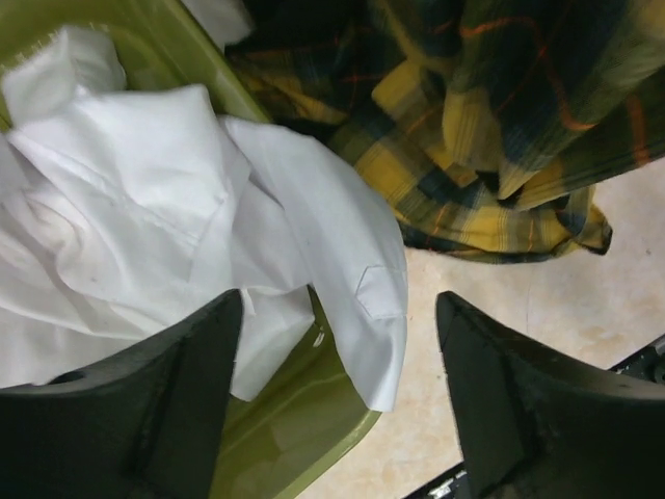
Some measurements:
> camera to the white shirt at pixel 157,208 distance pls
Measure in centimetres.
25.9 centimetres, roughly.
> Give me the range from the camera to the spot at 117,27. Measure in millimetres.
Roughly 311 millimetres.
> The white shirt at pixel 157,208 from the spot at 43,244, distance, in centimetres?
About 8.4 centimetres apart.
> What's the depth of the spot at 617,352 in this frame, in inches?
Around 16.5 inches.
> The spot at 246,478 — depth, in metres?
Estimated at 0.255 metres.
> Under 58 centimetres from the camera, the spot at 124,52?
Yep.
